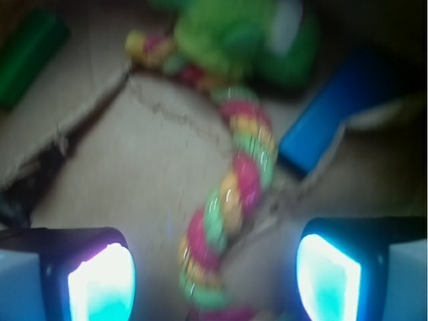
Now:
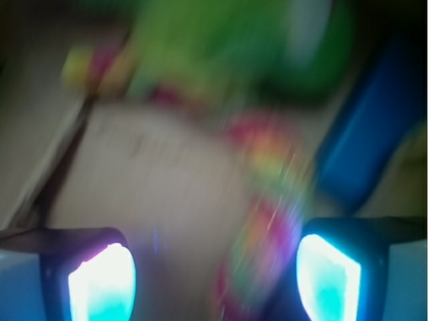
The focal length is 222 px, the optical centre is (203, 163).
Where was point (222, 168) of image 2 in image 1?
[218, 141]
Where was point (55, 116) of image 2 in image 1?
[100, 75]
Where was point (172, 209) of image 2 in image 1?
[172, 164]
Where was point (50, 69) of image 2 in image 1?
[106, 41]
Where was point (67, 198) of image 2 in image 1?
[92, 138]
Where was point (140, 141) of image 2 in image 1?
[160, 108]
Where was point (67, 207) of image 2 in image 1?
[90, 146]
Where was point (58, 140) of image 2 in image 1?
[99, 92]
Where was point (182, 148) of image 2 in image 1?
[191, 120]
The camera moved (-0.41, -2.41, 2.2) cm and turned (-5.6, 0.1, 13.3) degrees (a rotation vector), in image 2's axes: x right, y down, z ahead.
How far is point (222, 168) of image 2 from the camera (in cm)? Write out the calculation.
Match in image 1: (218, 141)
Lens distortion: small
Corrected for the turn = (218, 141) rotated by (5.6, -0.1, -13.3) degrees = (210, 116)
Parallax in y = 116 - 168 = -52 px
Pixels from centre = 116 - 163 = -47 px
Depth = (focal length * move down - pixels from centre * move ahead) / parallax = (222 * (-2.41) - (-47) * 2.2) / (-52) = (-535.02 - (-103.4)) / (-52) = -431.62 / (-52) = 8.3 cm
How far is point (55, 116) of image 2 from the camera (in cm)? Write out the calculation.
Match in image 1: (100, 75)
Lens distortion: too large to triangulate
Depth ~ 8.7 cm
